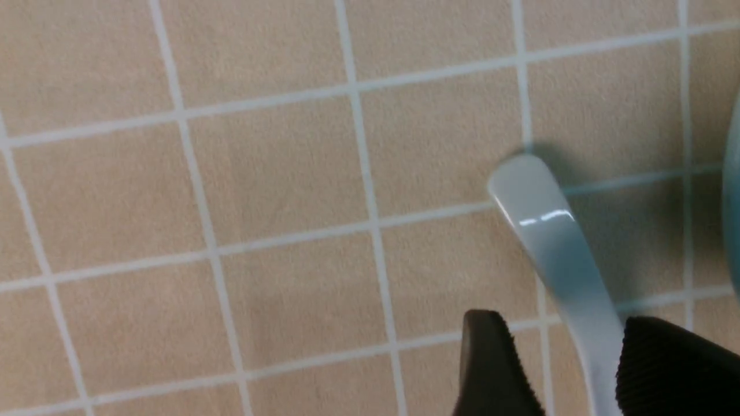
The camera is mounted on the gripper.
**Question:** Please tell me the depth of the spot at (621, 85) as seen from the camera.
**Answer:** 14.7 cm

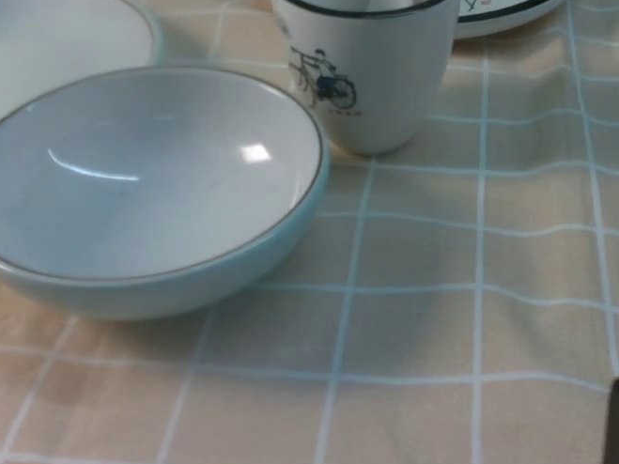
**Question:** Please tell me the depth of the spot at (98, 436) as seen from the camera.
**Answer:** 27.9 cm

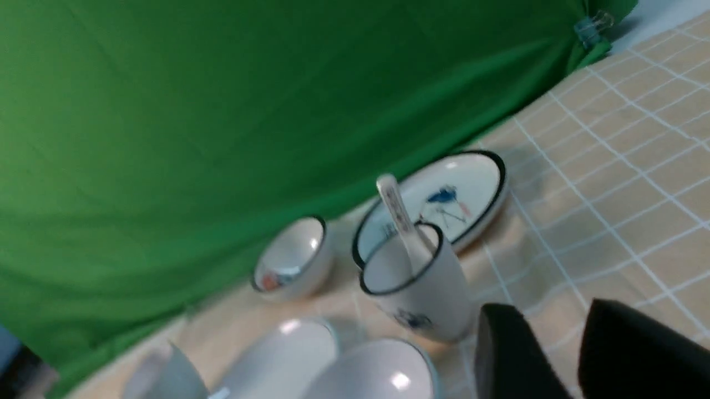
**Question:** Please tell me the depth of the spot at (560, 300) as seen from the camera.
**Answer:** 36.8 cm

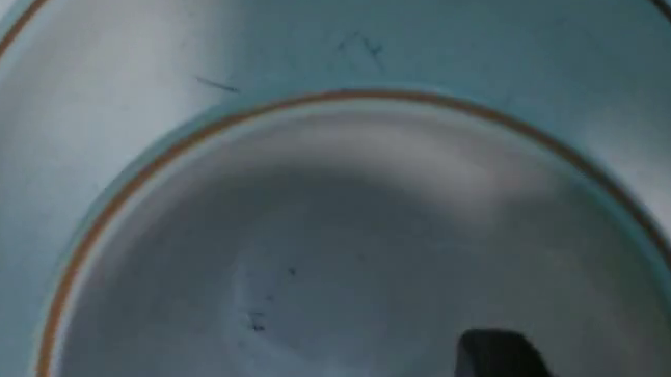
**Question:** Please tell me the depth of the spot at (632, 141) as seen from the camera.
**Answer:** 17.4 cm

